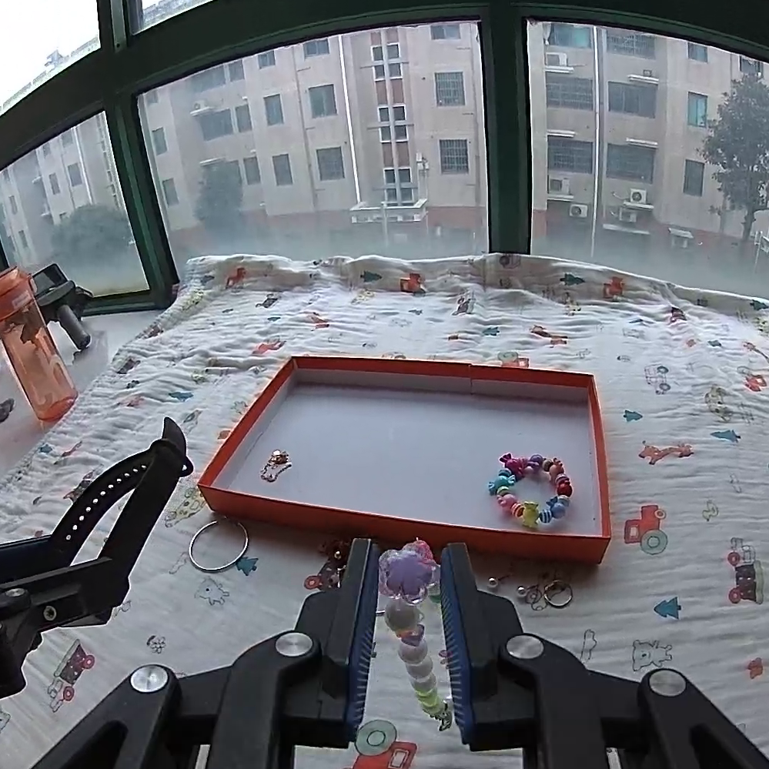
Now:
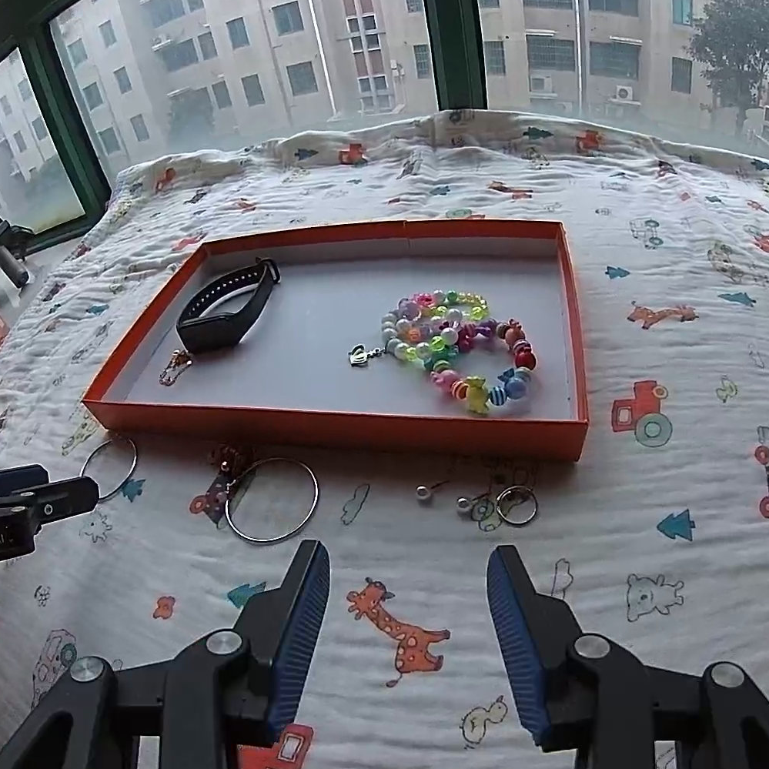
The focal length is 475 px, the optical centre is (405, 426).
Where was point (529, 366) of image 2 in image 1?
[567, 494]
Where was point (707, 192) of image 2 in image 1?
[709, 337]
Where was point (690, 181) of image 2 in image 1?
[697, 325]
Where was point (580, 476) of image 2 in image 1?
[601, 574]
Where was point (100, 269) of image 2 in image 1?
[177, 355]
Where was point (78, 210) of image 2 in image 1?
[141, 285]
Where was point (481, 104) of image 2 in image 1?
[525, 245]
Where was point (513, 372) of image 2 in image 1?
[556, 499]
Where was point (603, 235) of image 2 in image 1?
[623, 380]
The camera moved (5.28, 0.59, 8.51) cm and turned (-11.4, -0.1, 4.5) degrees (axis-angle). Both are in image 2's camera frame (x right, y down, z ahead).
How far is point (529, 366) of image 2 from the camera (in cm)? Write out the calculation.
Same point in image 1: (567, 494)
Lens distortion: too large to triangulate
Estimated depth: about 24.4 cm
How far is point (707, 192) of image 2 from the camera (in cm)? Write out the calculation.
Same point in image 1: (709, 337)
Lens distortion: too large to triangulate
Estimated depth: about 36.9 cm
